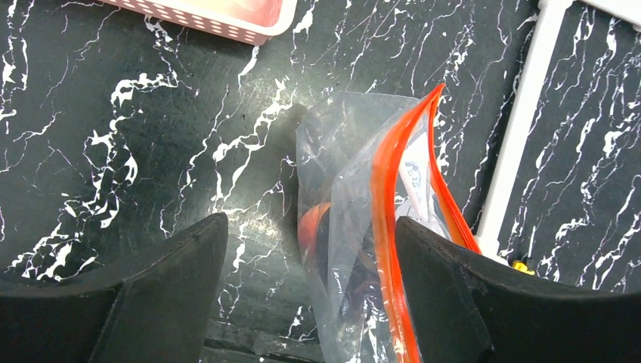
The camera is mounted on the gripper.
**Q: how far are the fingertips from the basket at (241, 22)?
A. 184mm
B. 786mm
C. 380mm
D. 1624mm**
A

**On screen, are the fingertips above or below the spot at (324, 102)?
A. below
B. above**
A

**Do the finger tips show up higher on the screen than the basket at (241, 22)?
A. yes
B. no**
B

